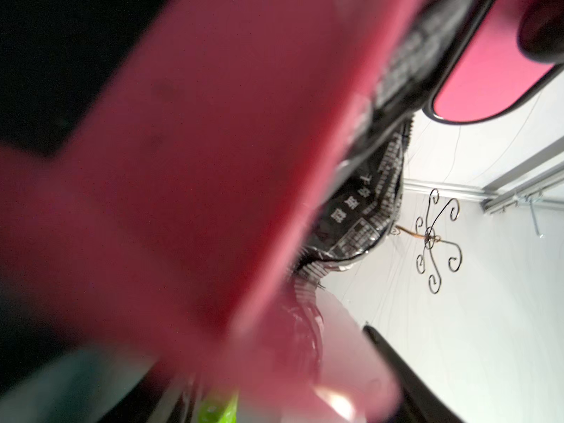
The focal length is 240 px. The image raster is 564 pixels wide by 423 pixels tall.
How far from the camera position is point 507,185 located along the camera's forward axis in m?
0.688

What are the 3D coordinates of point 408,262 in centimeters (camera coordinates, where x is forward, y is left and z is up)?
(74.3, -39.4, -14.9)

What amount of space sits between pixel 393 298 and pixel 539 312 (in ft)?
1.246

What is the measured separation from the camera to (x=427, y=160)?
2.261ft

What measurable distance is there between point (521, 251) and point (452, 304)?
0.265 m

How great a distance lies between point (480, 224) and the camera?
29.59 inches

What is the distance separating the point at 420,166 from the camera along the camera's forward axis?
0.725m

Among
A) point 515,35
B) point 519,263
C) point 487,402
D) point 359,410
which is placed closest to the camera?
point 359,410

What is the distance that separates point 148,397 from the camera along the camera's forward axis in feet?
0.206

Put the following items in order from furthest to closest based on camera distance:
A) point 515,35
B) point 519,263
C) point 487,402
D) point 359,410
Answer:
point 519,263 → point 487,402 → point 515,35 → point 359,410

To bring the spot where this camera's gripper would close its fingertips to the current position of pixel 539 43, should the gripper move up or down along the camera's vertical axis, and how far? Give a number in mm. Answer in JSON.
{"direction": "up", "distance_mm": 121}

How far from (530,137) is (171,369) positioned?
78.0cm

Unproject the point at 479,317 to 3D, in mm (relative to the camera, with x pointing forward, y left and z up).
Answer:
(668, -554, -278)

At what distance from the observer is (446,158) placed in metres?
0.660

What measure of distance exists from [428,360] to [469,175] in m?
0.514

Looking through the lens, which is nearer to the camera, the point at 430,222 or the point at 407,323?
the point at 407,323

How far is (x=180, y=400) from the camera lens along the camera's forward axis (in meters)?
0.065

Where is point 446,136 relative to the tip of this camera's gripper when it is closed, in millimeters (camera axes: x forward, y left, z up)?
(490, -411, 226)

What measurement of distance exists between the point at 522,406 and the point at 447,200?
529 millimetres

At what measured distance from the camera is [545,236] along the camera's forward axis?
71.4cm

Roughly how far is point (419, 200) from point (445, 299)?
0.978 feet

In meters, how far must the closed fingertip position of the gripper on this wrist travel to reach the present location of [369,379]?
0.034

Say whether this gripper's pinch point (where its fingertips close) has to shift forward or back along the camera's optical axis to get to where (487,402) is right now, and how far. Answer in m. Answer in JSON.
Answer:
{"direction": "forward", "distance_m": 0.509}

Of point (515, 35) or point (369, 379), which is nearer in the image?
point (369, 379)

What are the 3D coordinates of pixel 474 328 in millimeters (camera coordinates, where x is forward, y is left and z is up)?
(662, -535, -304)

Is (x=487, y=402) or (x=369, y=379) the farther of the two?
(x=487, y=402)

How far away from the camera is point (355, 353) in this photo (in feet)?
0.282
